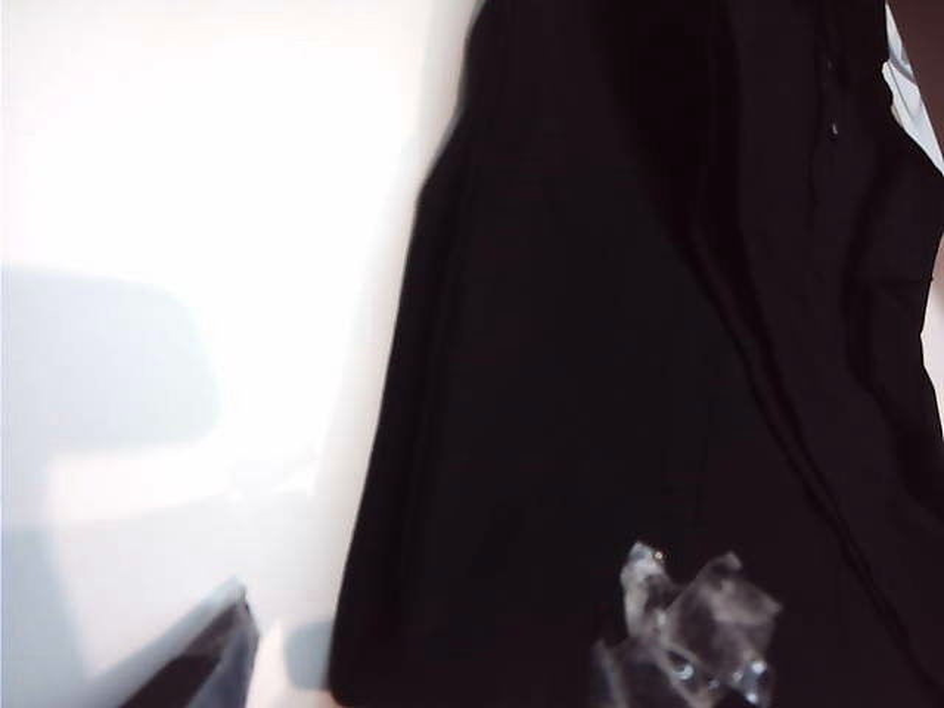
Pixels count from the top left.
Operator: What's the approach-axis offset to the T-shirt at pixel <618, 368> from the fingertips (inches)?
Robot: That'd be 4.2 in.
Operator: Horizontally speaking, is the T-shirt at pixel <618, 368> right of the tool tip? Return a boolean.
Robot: true
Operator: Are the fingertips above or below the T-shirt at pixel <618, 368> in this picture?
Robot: In the picture, the fingertips are below the T-shirt at pixel <618, 368>.
